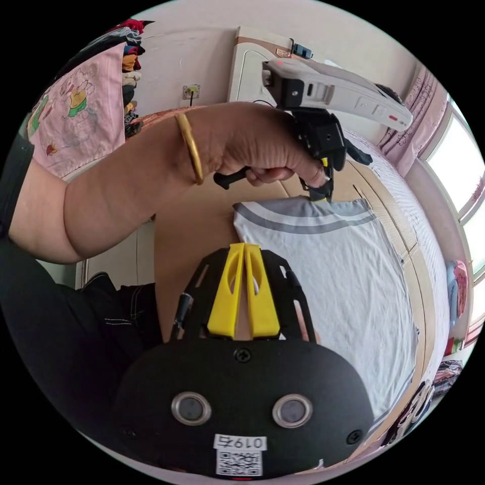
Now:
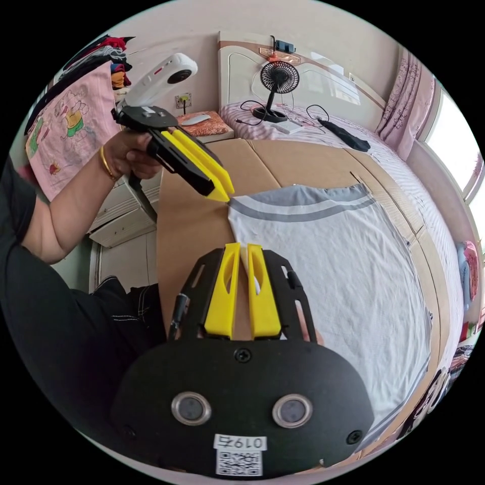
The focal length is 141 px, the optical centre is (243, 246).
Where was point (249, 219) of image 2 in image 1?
[256, 227]
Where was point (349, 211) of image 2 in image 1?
[352, 227]
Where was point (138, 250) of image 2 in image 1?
[128, 241]
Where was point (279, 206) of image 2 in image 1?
[287, 216]
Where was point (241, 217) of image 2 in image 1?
[247, 224]
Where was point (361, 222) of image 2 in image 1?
[362, 238]
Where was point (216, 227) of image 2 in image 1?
[221, 231]
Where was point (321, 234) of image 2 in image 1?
[325, 248]
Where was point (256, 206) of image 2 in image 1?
[264, 214]
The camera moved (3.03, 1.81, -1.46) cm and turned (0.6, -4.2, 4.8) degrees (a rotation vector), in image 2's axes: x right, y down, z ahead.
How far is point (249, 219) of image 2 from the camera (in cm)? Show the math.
Same point in image 1: (256, 227)
Lens distortion: small
With the camera's turn undone = (256, 227) rotated by (-0.6, 4.2, -4.8) degrees = (265, 227)
Disparity in x = 265 − 249 = 16 px
Pixels from centre = 265 − 243 = 22 px
Depth = (focal length × move right − pixels from centre × move ahead) ÷ disparity = (141 × 3.03 − 22 × (-1.46)) ÷ 16 = (427.23 − (-32.12)) ÷ 16 = 459.35 ÷ 16 = 28.7 cm
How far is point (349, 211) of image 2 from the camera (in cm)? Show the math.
Same point in image 1: (352, 227)
Lens distortion: too large to triangulate
Depth by eye ≈ 31.1 cm
